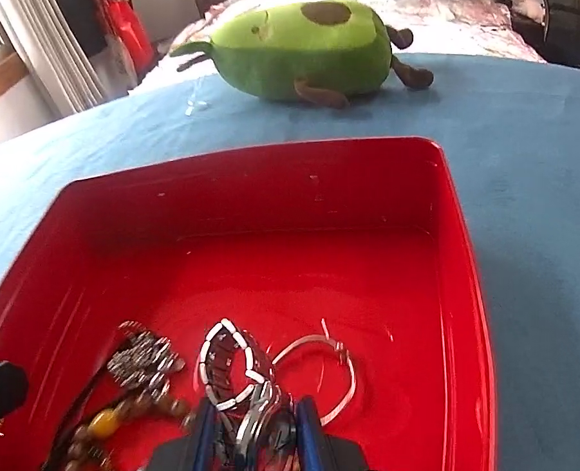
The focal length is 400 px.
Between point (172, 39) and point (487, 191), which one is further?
point (172, 39)

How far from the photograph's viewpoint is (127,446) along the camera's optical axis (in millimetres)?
174

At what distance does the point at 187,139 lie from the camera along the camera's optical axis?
393 mm

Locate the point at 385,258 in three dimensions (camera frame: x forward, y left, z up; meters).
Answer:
(0.235, -0.058, -0.013)

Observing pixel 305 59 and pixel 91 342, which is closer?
pixel 91 342

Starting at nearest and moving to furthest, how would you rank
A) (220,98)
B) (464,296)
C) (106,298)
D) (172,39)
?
(464,296)
(106,298)
(220,98)
(172,39)

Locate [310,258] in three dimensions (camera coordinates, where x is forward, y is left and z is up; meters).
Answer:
(0.247, -0.013, -0.014)

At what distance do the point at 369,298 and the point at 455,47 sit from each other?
1.50 meters

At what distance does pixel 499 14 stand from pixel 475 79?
1.87 metres

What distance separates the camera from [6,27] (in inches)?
51.22

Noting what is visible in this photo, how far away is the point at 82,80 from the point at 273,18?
1.78 m

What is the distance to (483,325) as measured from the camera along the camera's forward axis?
11.9 cm

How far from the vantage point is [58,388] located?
20.7 cm

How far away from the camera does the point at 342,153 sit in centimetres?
21.5

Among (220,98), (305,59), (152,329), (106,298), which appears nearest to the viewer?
(152,329)

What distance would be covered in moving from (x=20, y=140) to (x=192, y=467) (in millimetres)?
752

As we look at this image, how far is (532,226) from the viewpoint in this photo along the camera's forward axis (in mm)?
231

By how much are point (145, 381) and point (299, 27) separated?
1.082 ft

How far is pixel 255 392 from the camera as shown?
103mm

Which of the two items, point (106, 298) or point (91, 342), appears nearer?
point (91, 342)

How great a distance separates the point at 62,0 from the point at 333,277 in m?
2.15

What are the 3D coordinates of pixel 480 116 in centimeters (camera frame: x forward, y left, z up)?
(33.2, -17.9, 11.8)

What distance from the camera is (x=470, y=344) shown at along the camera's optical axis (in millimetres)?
137
